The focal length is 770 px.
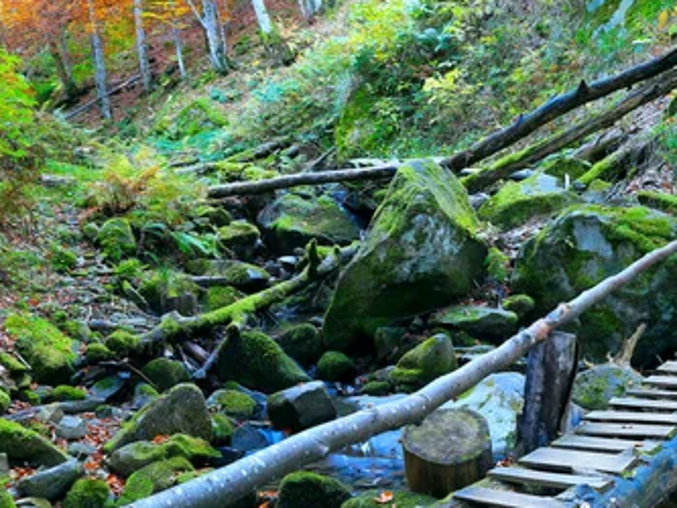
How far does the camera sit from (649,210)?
9673mm

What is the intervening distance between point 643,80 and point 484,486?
9691mm

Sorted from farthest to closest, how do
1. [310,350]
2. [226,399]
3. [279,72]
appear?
1. [279,72]
2. [310,350]
3. [226,399]

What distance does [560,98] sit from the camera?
12.7m

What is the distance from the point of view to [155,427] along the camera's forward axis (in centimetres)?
772

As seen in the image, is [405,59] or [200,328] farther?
[405,59]

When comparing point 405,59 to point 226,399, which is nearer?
point 226,399

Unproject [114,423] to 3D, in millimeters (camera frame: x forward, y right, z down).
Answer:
(8406, -2399, 1834)

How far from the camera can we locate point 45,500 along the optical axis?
623cm

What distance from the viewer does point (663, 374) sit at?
23.7ft

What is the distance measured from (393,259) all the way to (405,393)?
6.91 ft

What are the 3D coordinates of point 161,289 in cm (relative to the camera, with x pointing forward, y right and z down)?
(1191, -266, 55)

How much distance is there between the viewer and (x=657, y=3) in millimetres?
15865

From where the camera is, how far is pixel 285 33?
93.8 feet

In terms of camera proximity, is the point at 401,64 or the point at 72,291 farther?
the point at 401,64

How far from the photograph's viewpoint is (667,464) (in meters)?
5.35

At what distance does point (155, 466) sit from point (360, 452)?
241 centimetres

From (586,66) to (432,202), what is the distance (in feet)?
26.0

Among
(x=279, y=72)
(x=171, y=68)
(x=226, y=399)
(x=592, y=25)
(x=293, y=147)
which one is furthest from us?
(x=171, y=68)

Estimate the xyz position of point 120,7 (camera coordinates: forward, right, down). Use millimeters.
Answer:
(31206, -8337, -9477)

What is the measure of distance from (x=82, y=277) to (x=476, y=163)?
7536 millimetres

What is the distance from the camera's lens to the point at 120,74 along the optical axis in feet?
119

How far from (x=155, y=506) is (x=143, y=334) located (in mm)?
7382
